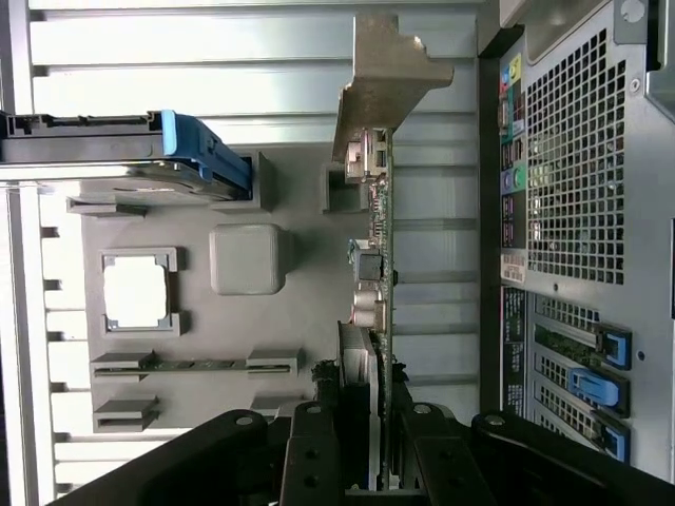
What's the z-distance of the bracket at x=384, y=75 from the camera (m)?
0.105 m.

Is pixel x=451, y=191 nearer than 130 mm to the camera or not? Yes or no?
No.

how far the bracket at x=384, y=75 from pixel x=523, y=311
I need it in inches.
9.6 in.

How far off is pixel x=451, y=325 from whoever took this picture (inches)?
12.4 in.

